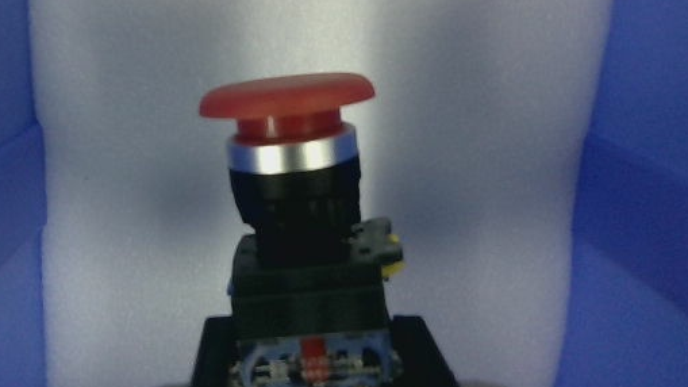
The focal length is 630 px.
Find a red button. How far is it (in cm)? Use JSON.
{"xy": [283, 108], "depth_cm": 13.6}
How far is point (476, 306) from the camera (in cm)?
21.0
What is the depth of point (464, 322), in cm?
21.1
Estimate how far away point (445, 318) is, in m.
0.211
